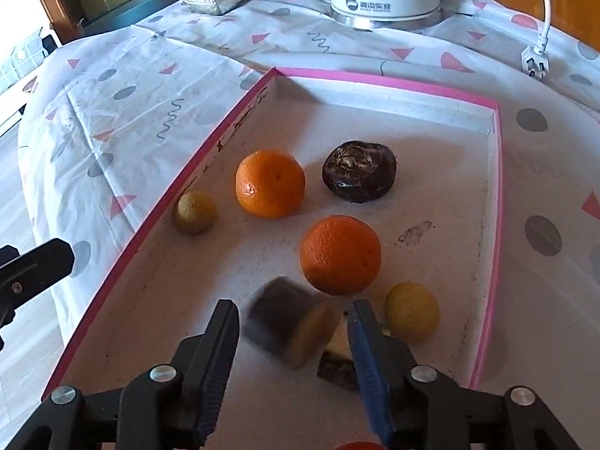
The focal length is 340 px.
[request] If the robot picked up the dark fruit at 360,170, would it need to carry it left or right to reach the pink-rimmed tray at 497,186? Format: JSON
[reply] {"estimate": "right"}
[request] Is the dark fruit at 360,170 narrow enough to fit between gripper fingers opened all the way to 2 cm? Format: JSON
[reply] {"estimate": false}
